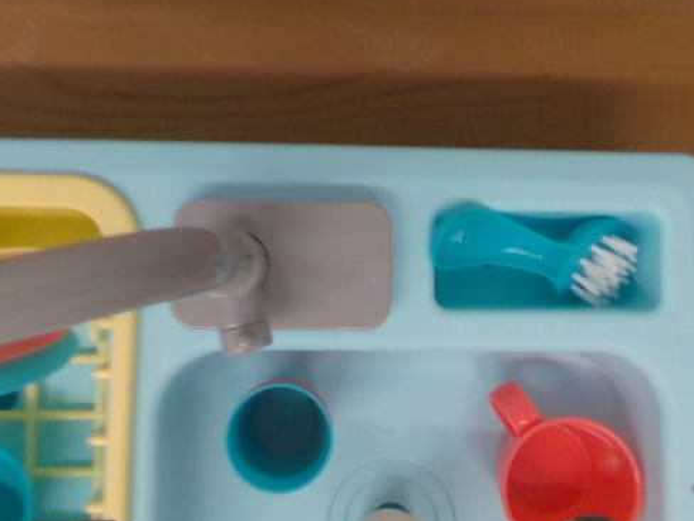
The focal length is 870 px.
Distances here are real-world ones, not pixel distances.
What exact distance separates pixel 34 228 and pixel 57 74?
0.381 ft

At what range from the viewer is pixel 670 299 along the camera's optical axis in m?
0.350

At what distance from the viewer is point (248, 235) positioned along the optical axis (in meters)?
0.296

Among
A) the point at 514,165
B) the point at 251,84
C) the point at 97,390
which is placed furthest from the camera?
the point at 251,84

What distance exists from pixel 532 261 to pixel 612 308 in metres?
0.038

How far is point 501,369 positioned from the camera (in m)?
0.410

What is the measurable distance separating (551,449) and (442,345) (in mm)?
97

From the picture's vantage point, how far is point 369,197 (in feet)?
1.119

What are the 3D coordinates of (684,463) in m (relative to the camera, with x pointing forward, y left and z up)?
(0.349, -0.134, -0.080)

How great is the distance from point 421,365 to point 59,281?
253mm

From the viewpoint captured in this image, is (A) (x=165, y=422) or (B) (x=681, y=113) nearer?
(A) (x=165, y=422)

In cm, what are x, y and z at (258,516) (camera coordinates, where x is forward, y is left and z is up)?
(40.3, 4.1, -11.7)

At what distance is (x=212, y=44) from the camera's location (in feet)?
1.468

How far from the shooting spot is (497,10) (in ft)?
1.489

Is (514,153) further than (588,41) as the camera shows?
No

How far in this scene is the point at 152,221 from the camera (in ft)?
1.109

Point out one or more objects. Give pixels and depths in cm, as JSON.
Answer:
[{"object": "teal brush", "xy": [534, 258], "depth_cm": 35.9}, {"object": "red cup", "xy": [566, 467], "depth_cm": 40.5}, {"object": "light blue toy sink", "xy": [683, 318], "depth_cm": 35.0}, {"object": "yellow dish rack", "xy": [115, 389], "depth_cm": 33.1}, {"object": "grey faucet", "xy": [100, 289], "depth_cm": 18.2}, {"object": "teal cup", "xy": [278, 436], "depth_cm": 39.1}]

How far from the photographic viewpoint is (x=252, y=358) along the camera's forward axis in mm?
397
